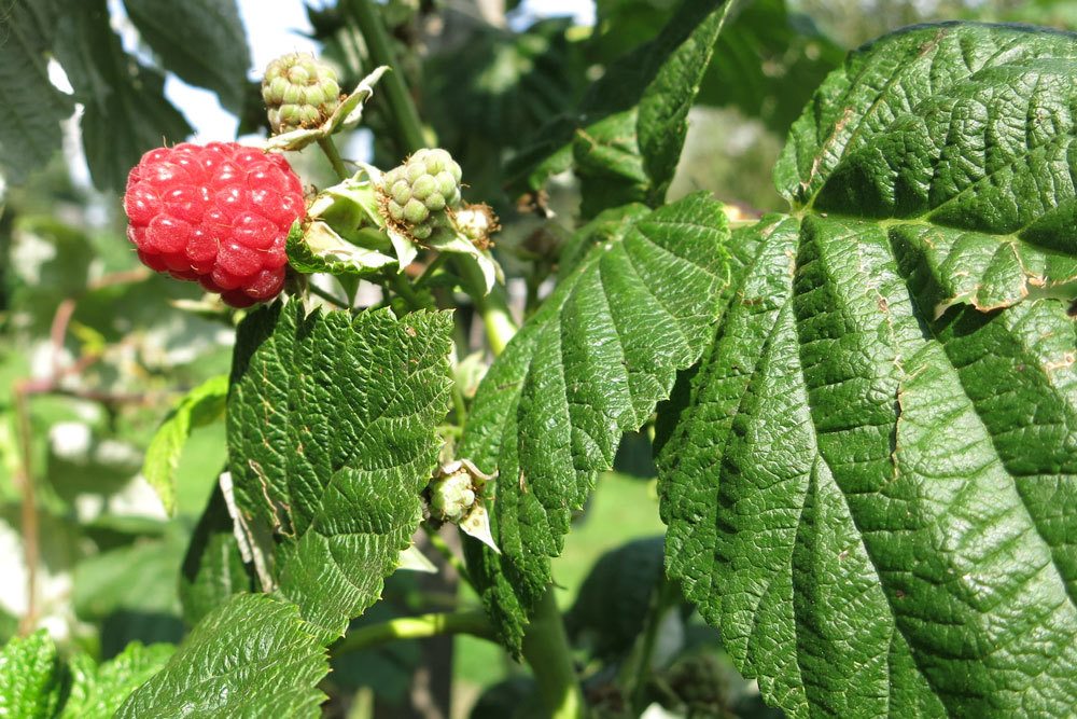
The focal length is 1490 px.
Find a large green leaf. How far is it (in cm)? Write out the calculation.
Position in the image: (587, 382)
Endpoints: (480, 592), (697, 194)
Apparent span = sqrt((697 - 480)^2 + (592 - 194)^2) = 453 px
Actual span ≈ 5.4 cm
Depth = focal length * actual span / apparent span = 1490 * 5.4 / 453 = 17.8 cm
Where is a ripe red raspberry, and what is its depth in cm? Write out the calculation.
Position in the image: (214, 218)
Endpoints: (128, 177), (283, 248)
Apparent span = sqrt((283 - 128)^2 + (248 - 177)^2) = 170 px
Actual span ≈ 2.0 cm
Depth = focal length * actual span / apparent span = 1490 * 2.0 / 170 = 17.5 cm
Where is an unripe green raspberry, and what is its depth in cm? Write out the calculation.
Position in the image: (421, 193)
Endpoints: (400, 230), (445, 151)
Apparent span = sqrt((445 - 400)^2 + (230 - 151)^2) = 91 px
Actual span ≈ 1.1 cm
Depth = focal length * actual span / apparent span = 1490 * 1.1 / 91 = 18.0 cm
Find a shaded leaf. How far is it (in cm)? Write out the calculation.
Position in the image: (212, 563)
Endpoints: (196, 623), (220, 486)
Apparent span = sqrt((220 - 196)^2 + (623 - 486)^2) = 139 px
Actual span ≈ 1.9 cm
Depth = focal length * actual span / apparent span = 1490 * 1.9 / 139 = 20.4 cm
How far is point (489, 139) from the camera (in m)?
0.304
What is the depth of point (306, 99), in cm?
18.3
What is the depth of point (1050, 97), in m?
0.167
